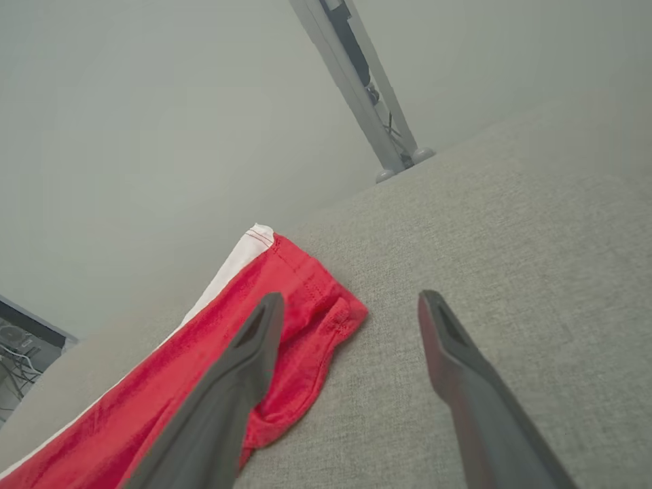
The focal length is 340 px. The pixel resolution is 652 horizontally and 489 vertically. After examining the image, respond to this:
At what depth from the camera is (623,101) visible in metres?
0.214

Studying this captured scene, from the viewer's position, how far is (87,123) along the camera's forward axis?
575 mm

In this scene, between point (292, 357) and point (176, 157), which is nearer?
point (292, 357)

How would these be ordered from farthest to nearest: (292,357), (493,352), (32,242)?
(32,242) → (292,357) → (493,352)

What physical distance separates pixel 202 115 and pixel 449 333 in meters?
0.574

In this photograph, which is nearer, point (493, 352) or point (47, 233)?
point (493, 352)

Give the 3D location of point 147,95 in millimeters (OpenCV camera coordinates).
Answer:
(-284, -237, 541)

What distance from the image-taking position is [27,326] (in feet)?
3.894

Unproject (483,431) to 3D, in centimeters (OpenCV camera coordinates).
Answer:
(3.0, 3.6, 6.3)

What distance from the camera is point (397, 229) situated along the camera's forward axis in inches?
9.90

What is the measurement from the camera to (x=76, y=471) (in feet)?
0.703

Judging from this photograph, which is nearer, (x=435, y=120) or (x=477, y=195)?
(x=477, y=195)

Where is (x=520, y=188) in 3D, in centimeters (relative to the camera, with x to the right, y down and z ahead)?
(12.5, -3.6, 20.8)

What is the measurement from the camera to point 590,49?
0.447 metres

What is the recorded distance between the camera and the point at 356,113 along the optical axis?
21.23 inches

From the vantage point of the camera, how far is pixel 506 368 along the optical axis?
136 mm

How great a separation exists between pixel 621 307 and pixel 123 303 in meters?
0.971

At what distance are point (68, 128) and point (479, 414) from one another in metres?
0.733

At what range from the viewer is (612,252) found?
0.142 meters

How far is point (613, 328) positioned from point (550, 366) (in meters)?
0.029

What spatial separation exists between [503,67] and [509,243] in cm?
43.1

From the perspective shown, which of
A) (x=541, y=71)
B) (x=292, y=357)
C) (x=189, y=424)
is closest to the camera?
(x=189, y=424)

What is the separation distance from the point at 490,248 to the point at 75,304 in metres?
1.012
